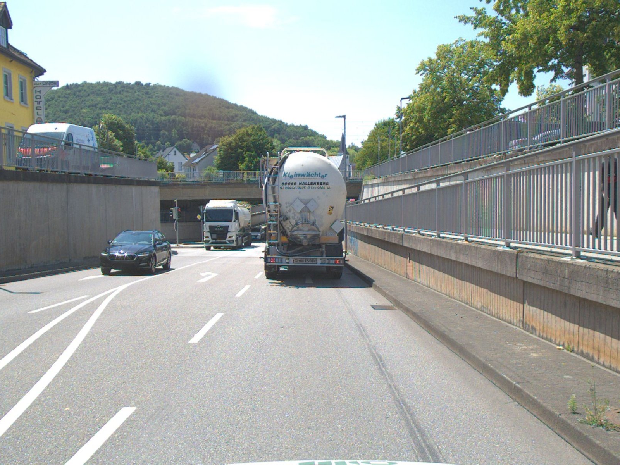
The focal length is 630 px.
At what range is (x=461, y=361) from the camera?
747 centimetres

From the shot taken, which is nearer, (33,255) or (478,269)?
(478,269)

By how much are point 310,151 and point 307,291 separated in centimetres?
431

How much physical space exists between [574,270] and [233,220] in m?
43.7

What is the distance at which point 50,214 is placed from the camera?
23.7 metres

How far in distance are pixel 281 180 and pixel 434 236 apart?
4.88 meters

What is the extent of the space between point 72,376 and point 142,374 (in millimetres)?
707

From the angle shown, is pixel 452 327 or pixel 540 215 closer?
pixel 540 215

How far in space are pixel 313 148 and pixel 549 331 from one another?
11628mm

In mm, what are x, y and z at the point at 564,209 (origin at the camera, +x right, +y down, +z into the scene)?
(3090, -265, 7562)

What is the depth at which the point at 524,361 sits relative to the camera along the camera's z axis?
6733mm

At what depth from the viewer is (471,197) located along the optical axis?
1168 cm

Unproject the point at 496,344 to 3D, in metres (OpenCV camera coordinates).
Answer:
(2.30, 1.31, 7.69)

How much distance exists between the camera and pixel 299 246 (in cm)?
2069

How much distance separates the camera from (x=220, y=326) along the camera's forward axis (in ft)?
33.3

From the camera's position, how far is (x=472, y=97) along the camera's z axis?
126ft

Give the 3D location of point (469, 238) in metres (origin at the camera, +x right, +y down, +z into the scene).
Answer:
(3.09, 0.11, 12.08)

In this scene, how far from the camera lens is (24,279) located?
19033mm

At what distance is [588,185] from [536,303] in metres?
1.96

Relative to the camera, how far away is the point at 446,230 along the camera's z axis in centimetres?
1376

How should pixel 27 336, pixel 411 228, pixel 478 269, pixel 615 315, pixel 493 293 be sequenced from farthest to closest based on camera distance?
1. pixel 411 228
2. pixel 478 269
3. pixel 493 293
4. pixel 27 336
5. pixel 615 315

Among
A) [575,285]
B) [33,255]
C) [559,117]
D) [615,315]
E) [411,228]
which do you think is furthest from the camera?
[33,255]

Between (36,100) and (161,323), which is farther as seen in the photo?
(36,100)
